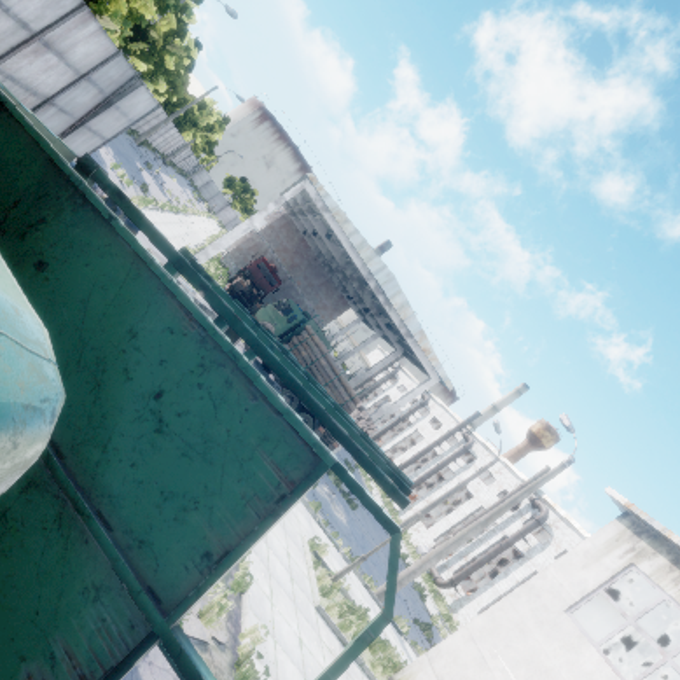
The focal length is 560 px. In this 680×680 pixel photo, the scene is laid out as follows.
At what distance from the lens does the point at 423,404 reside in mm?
70074

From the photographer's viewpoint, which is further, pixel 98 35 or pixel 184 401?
pixel 98 35

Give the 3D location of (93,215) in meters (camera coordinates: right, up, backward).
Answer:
(-0.91, 0.46, -1.95)

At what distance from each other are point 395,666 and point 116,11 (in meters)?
19.0

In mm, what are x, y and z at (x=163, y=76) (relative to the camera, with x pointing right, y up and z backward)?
(-16354, 24390, -48277)

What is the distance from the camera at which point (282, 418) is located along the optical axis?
171 centimetres

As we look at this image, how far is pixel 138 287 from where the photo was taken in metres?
1.86

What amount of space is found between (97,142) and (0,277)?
54.9ft

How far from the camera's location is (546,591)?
1585 cm

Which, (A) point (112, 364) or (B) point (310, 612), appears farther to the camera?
(B) point (310, 612)

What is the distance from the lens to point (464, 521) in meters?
50.6

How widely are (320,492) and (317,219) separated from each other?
18.4 meters

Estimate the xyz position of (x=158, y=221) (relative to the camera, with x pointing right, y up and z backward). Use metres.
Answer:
(-10.23, 6.70, -30.04)

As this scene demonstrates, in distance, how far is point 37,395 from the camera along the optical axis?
3.44ft

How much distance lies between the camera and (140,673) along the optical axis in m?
6.55

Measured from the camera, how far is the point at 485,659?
15.2 meters

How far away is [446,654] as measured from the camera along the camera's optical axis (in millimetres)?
15957

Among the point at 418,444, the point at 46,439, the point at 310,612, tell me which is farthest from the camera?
the point at 418,444

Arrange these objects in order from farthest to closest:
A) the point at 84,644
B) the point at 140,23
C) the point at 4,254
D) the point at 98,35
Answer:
the point at 140,23 > the point at 98,35 > the point at 4,254 > the point at 84,644

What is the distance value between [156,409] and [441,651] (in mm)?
16757

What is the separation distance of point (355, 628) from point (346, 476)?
1547 cm

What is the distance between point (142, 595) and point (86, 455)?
45cm

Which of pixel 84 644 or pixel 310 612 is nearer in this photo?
pixel 84 644
